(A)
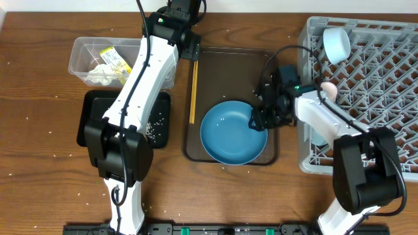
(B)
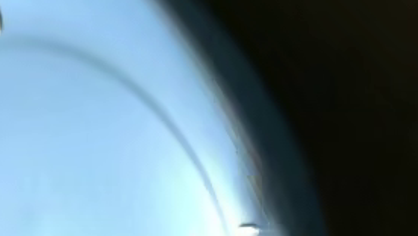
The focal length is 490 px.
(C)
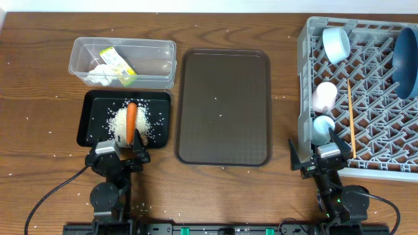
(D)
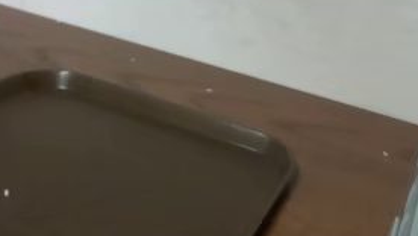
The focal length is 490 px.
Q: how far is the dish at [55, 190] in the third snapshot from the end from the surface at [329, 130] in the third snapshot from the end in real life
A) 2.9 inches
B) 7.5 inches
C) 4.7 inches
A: A) 2.9 inches
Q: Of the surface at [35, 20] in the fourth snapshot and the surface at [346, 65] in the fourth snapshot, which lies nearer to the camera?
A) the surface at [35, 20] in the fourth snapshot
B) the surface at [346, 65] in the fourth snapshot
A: B) the surface at [346, 65] in the fourth snapshot
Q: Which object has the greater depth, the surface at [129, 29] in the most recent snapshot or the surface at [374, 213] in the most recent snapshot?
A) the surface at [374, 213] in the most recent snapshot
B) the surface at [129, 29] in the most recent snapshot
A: B) the surface at [129, 29] in the most recent snapshot
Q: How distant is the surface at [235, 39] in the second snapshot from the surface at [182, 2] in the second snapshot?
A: 0.5 inches.
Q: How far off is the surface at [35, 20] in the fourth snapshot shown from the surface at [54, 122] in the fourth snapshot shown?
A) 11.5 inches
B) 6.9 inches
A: A) 11.5 inches
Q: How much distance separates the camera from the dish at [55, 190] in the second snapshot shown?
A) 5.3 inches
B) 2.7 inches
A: A) 5.3 inches
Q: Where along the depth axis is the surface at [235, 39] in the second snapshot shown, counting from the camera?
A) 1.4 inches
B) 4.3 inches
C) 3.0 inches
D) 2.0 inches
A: B) 4.3 inches
